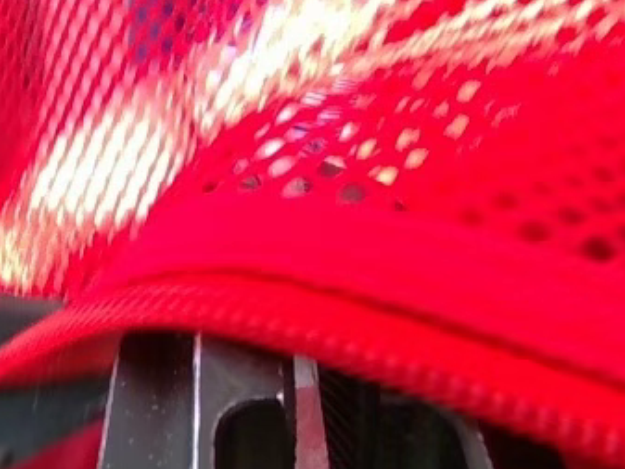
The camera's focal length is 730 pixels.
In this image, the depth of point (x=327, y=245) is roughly 6.9 cm.
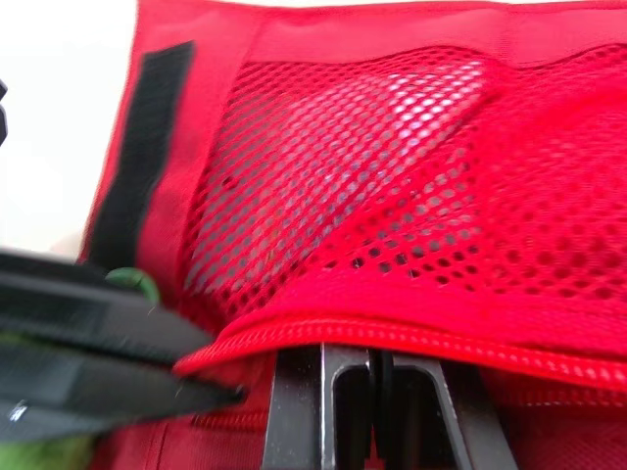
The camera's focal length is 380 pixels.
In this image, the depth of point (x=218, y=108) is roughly 12.6 cm.
